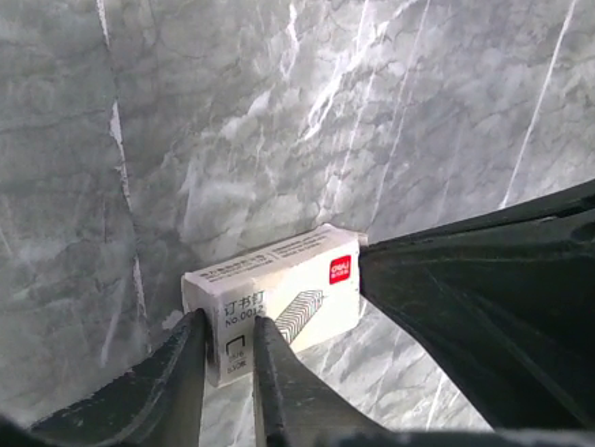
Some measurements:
more distant: the spot at (x=23, y=251) or the spot at (x=252, y=443): The spot at (x=252, y=443).
the spot at (x=252, y=443) distance from the spot at (x=387, y=172): 10.4 cm.
the spot at (x=504, y=63) camera distance: 21.2 cm.
the spot at (x=575, y=239) range from camera: 11.4 cm.
the spot at (x=383, y=274) camera depth: 16.2 cm.
distance from the spot at (x=575, y=239) to the spot at (x=504, y=63): 11.9 cm.
depth of the spot at (x=387, y=172): 18.8 cm.
camera range to the spot at (x=369, y=389): 20.9 cm.
